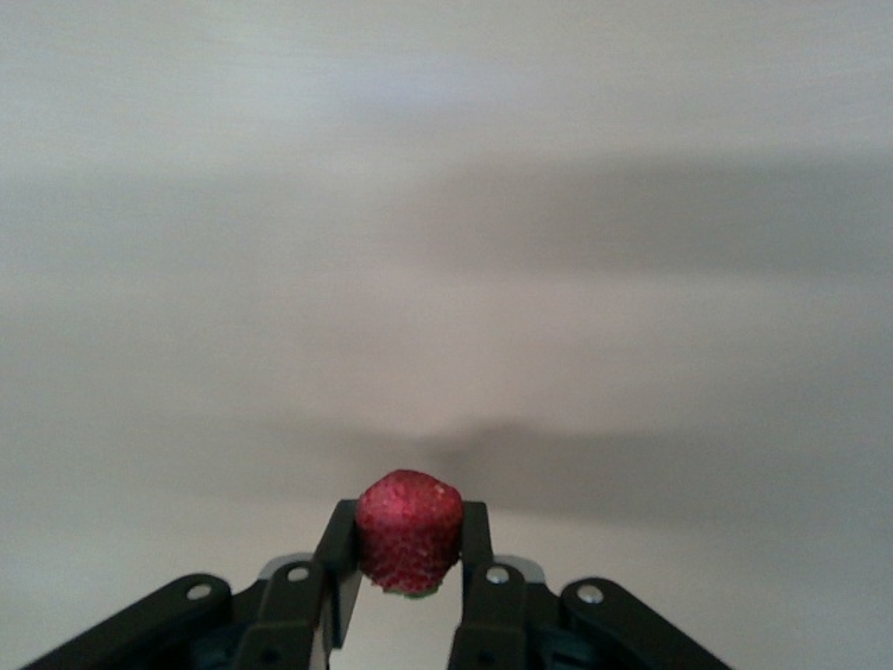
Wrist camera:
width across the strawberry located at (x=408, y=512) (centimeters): 2.5
